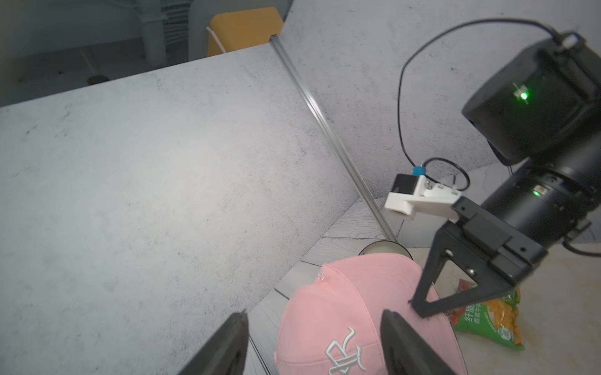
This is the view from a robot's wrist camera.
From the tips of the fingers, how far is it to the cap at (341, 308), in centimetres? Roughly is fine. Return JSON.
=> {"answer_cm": 12}
